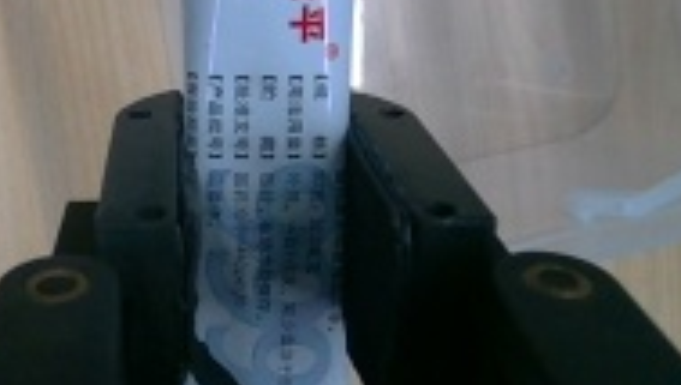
Q1. Is the point at (203,322) farther from the camera than the point at (481,37)?
1. No 2. Yes
A1. 1

Q2. Compute the depth of the point at (567,55) in camera coordinates.
1. 202 mm 2. 317 mm 3. 495 mm
A2. 2

Q3. How far back from the lens is the point at (131,142)?
1. 92 mm 2. 64 mm 3. 31 mm 4. 45 mm
A3. 1

Q4. The point at (675,217) or the point at (322,332): which one is farther away from the camera?
1. the point at (675,217) 2. the point at (322,332)
A4. 1

Q5. In this picture, how far from the camera is the point at (578,16)?
1. 610 mm 2. 316 mm
A5. 2

Q6. Now find how far the point at (481,37) is from the point at (567,55).
1. 9 mm 2. 18 mm 3. 78 mm 4. 38 mm
A6. 4

